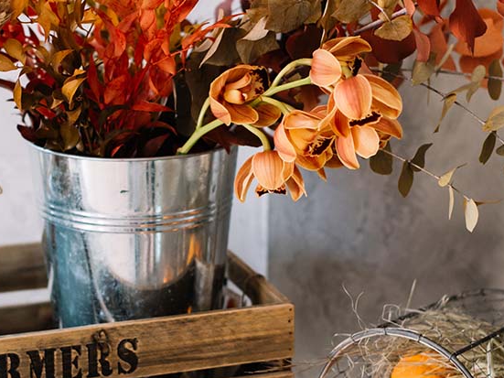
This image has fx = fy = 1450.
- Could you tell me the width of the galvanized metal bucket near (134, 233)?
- 6.1 in
